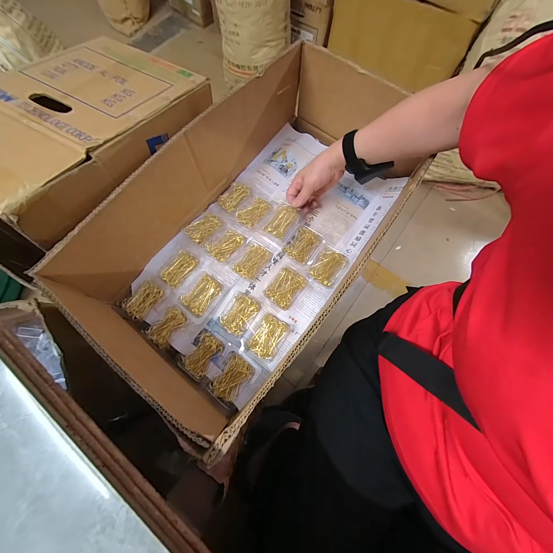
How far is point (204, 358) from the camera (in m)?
0.416
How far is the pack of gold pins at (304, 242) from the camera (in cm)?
48.4
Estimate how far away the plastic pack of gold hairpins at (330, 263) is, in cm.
46.3
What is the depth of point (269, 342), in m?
0.425
